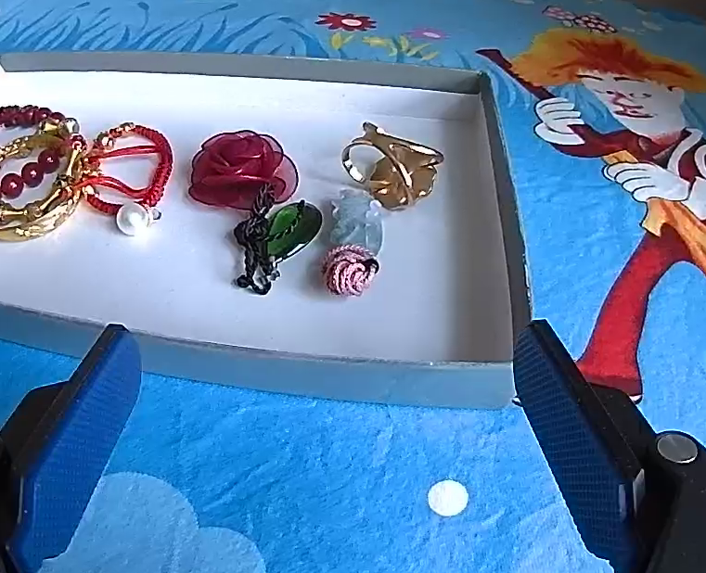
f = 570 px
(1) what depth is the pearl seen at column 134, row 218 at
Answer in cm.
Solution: 23
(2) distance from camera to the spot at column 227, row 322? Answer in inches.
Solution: 8
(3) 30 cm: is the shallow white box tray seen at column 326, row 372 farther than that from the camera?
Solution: No.
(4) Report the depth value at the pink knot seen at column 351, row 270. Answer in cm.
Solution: 20
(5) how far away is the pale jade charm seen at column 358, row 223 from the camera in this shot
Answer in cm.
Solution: 22
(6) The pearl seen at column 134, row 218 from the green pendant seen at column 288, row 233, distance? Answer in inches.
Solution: 3
